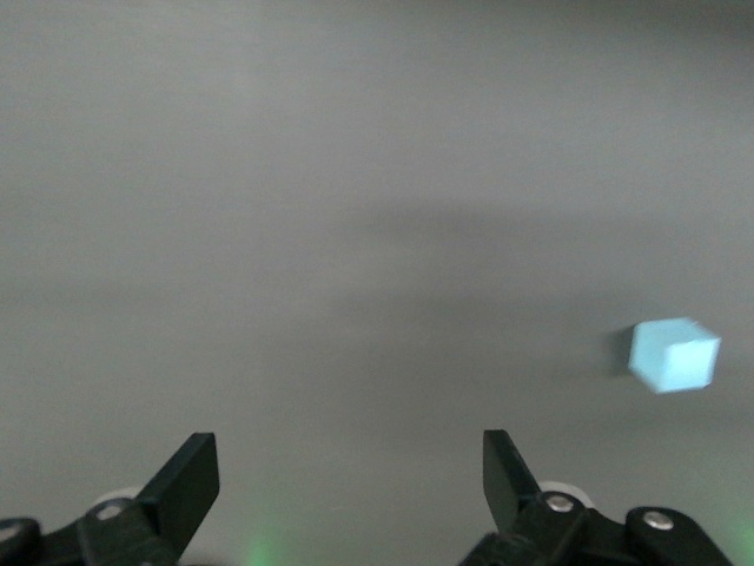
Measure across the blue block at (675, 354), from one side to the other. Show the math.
Physical size ≈ 8.8 cm
Edge pixels: (675, 318), (675, 390)
Size in the image = 390 - 318 = 72 px
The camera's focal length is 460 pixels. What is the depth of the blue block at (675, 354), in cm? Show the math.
Distance from the camera = focal length · physical size / size in the image = 460 · 8.8 / 72 = 56.2 cm
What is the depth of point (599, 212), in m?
0.503
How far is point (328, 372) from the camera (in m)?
0.553
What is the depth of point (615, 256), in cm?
52.3
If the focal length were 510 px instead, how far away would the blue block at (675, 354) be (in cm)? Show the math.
Distance from the camera = focal length · physical size / size in the image = 510 · 8.8 / 72 = 62.3 cm
